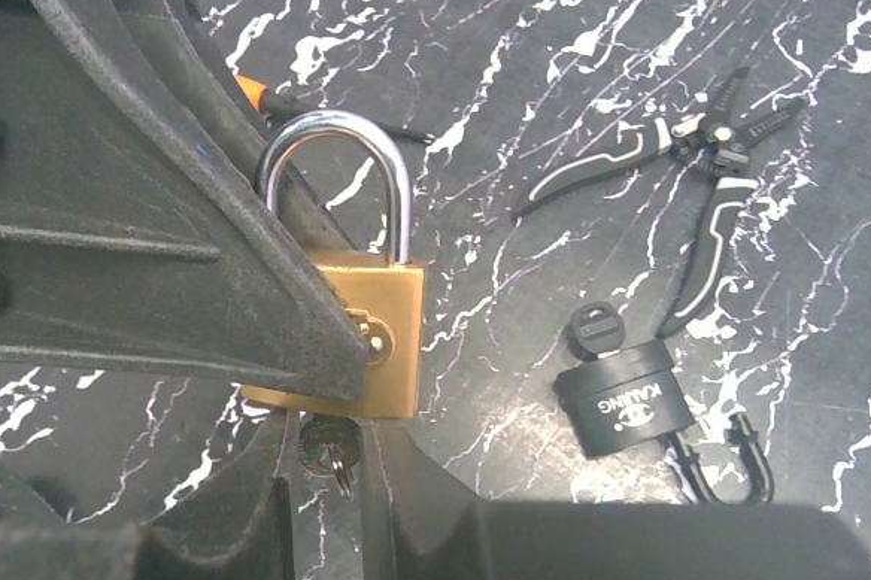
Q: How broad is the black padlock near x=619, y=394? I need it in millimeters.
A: I'd say 57 mm.
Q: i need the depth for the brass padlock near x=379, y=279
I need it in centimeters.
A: The camera is 11.8 cm from the brass padlock near x=379, y=279.
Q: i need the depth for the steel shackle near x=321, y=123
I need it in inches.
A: 4.7 in.
